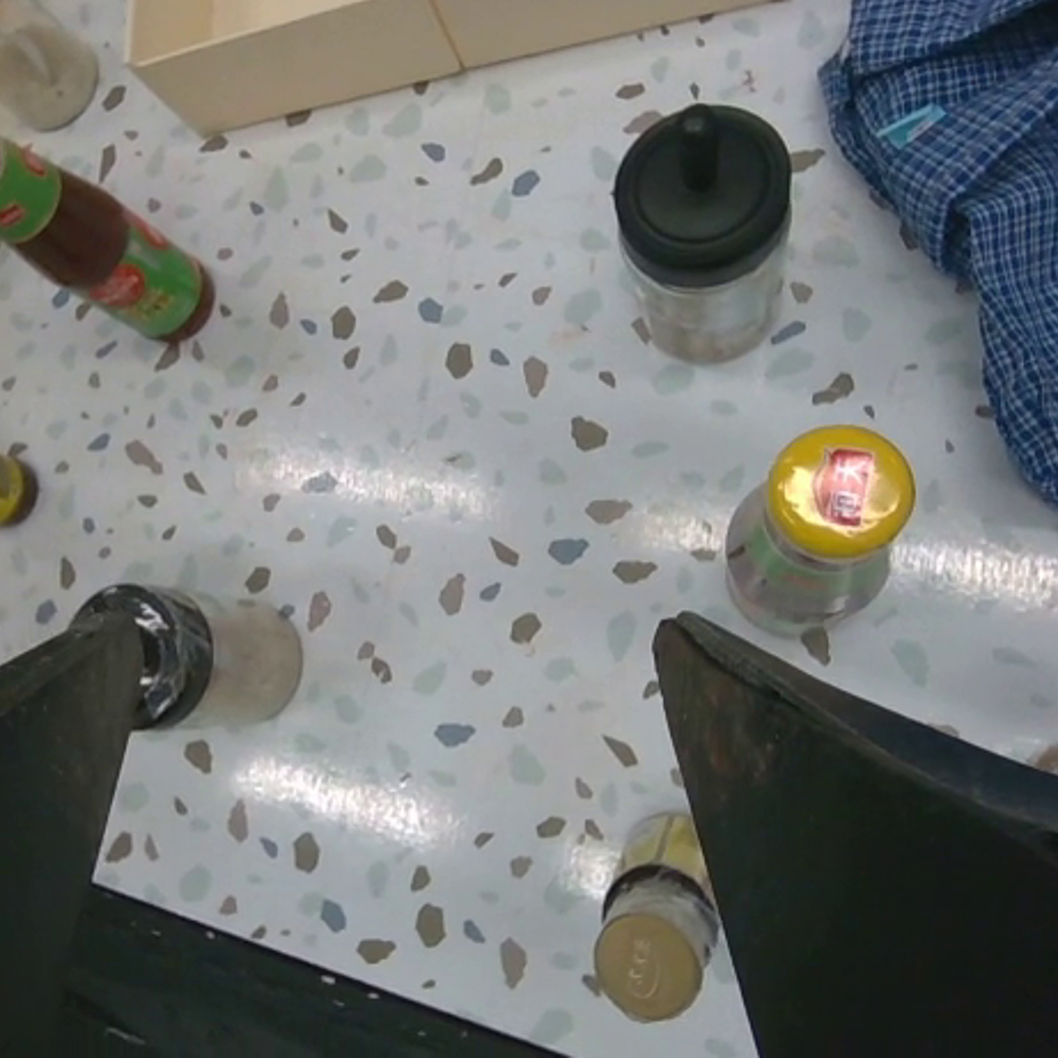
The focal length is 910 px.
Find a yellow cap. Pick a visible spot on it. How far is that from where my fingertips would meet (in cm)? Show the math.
Where the fingertips would meet: at (392, 630), depth ≈ 14.9 cm
Yellow cap: at (838, 489), depth ≈ 21.6 cm
Forward = object depth − fingertip depth = 21.6 − 14.9 = 6.7 cm
Right of the fingertips ≈ 10.7 cm
Down from the fingertips ≈ -2.5 cm
Distance = √(forward² + right² + down²) = √(6.7² + 10.7² + (-2.5)²) = 12.9 cm
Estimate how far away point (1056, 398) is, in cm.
32.9
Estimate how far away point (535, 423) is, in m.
0.444
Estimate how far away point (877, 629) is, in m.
0.378
